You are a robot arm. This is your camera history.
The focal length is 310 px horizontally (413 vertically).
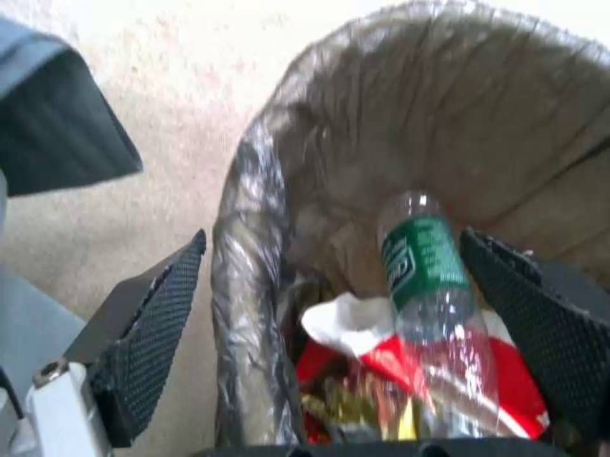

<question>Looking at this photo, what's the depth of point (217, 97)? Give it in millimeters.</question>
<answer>491</answer>
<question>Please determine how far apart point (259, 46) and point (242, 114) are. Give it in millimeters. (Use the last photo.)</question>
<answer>124</answer>
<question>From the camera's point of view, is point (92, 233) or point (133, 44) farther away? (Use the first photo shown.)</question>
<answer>point (133, 44)</answer>
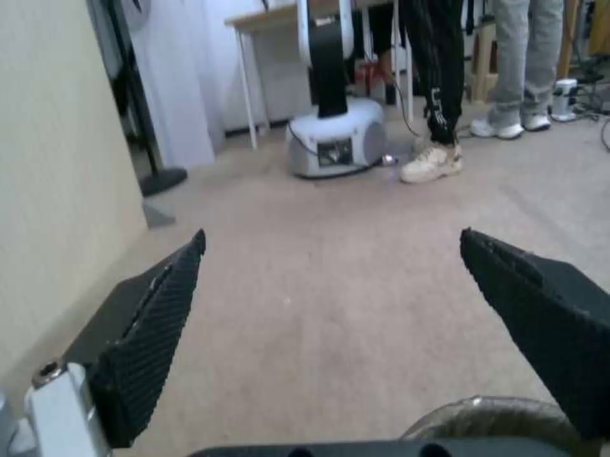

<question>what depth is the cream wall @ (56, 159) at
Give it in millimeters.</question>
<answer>1049</answer>
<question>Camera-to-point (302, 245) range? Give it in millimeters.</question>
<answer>1154</answer>
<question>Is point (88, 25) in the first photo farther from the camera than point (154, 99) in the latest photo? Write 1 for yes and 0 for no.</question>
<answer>0</answer>
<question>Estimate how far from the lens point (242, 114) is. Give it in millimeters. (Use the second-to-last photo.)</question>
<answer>482</answer>
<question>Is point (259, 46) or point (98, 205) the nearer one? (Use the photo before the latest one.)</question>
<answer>point (98, 205)</answer>
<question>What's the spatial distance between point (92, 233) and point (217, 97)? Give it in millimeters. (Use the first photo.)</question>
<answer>230</answer>
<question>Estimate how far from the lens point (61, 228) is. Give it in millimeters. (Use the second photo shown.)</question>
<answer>1054</answer>
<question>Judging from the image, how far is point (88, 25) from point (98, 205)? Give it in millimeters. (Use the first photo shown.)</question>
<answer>280</answer>
